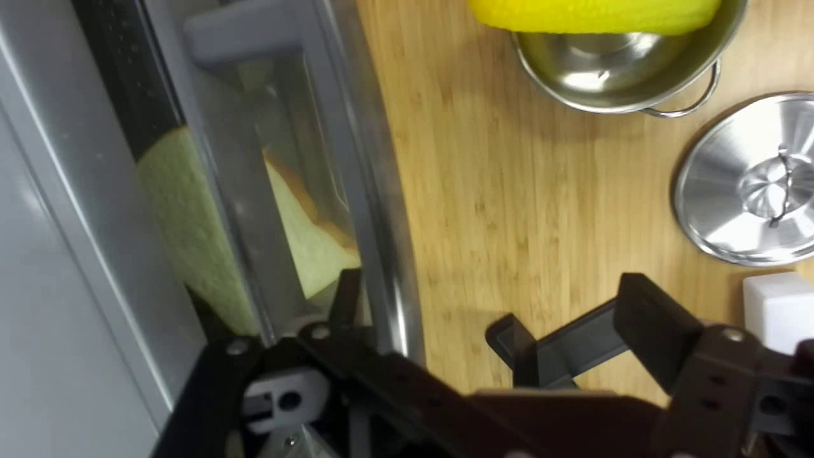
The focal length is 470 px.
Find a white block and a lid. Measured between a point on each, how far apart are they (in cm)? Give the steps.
White block: pixel (779, 306), depth ≈ 31.2 cm
Lid: pixel (738, 184), depth ≈ 31.5 cm
Difference across the image ≈ 8.5 cm
Depth difference = 31.5 - 31.2 = 0.3 cm
Distance = sqrt(difference across the image^2 + depth difference^2) = sqrt(8.5^2 + 0.3^2) = 8.5 cm
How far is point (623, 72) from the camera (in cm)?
30.2
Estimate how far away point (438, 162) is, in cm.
36.1
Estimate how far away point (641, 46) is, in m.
0.297
